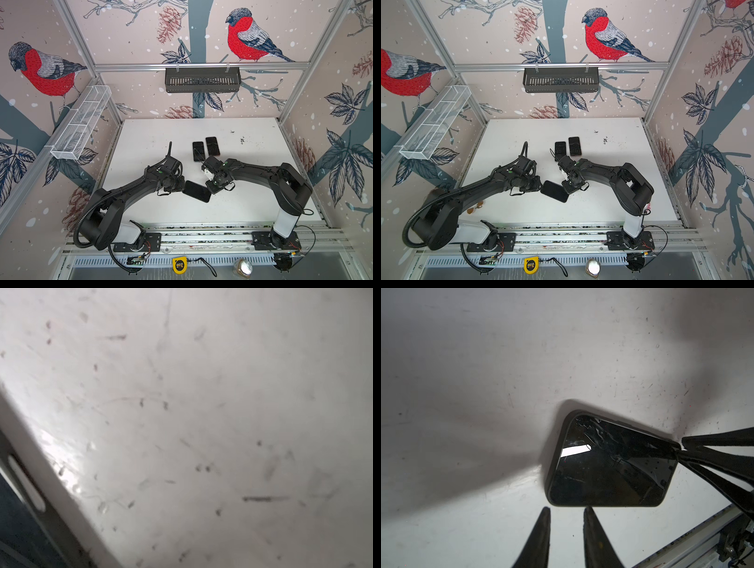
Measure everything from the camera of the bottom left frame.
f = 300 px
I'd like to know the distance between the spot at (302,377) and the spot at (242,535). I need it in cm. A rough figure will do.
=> Straight line: 4 centimetres.
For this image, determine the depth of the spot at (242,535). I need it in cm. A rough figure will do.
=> It's roughly 9 centimetres from the lens.
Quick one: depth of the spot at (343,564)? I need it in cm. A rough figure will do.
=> It's roughly 10 centimetres from the lens.
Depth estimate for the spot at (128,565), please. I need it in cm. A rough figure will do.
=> It's roughly 9 centimetres from the lens.
